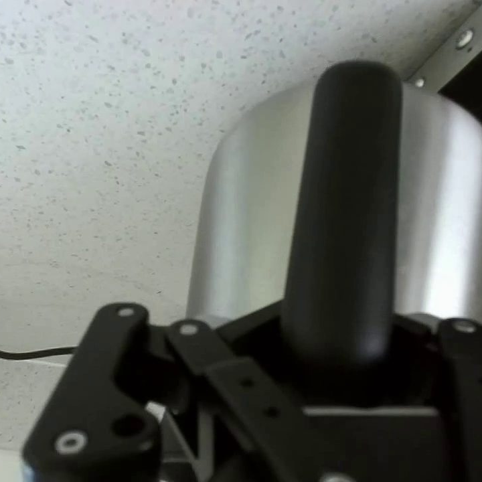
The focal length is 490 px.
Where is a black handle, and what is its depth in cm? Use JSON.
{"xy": [338, 295], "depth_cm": 12.4}
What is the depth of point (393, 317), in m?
0.126
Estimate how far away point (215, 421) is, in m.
0.102
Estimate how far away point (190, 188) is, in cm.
34.6
